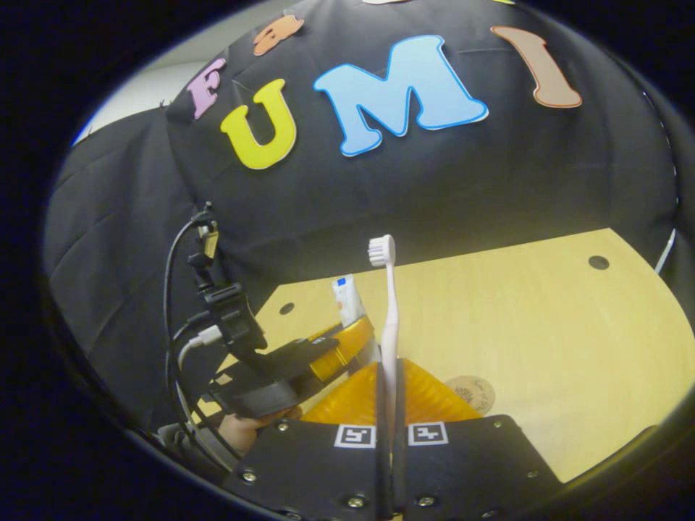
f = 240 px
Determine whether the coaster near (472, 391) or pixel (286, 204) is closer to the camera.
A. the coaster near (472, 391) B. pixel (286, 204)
A

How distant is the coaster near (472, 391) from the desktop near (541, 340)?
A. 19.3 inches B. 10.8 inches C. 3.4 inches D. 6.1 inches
D

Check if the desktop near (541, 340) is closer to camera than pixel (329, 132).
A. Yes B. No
A

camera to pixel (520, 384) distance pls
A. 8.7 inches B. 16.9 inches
A

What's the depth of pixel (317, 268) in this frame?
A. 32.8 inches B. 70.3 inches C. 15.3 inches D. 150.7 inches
A

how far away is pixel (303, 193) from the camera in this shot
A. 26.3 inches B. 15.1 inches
A

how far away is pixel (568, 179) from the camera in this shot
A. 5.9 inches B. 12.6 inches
B

